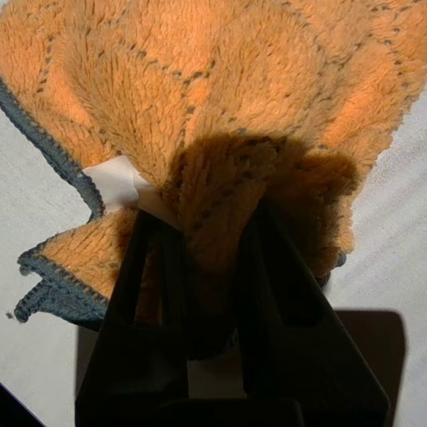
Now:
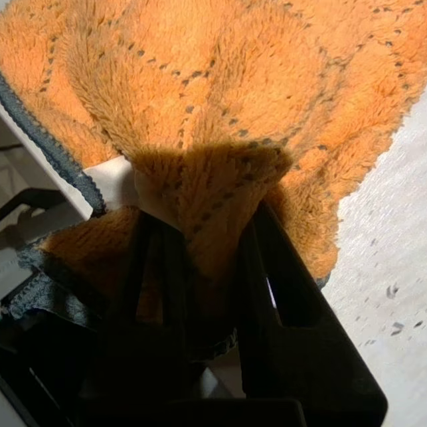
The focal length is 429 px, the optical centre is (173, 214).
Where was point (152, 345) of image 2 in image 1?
on the gripper
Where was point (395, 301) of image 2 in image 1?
hidden
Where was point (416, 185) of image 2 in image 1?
hidden
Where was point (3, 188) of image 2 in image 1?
out of view
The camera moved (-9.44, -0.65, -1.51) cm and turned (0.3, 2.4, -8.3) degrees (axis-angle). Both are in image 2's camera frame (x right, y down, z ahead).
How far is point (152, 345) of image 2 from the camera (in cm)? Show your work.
In image 1: it moves with the camera, so can't triangulate
Depth ≈ 7.7 cm
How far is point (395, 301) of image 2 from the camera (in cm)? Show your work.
In image 1: hidden, so can't triangulate
Depth ≈ 17.7 cm
